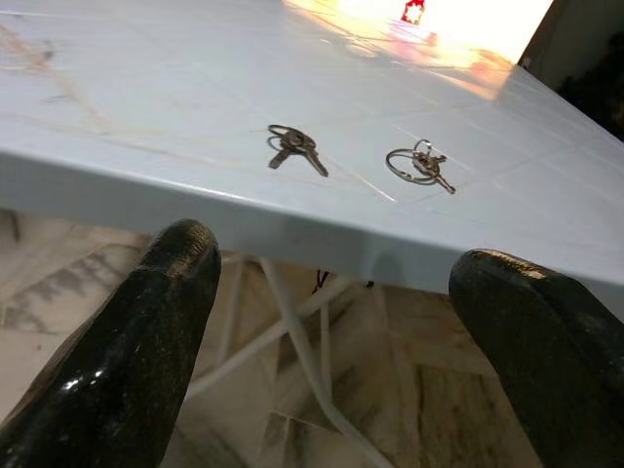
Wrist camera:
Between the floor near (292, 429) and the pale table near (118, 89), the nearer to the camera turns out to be the pale table.
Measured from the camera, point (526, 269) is 8.1 centimeters away.
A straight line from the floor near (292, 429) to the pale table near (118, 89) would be 76.5 centimeters long.
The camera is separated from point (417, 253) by 24.5 centimeters.
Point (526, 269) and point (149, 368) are 7.3 centimeters apart.
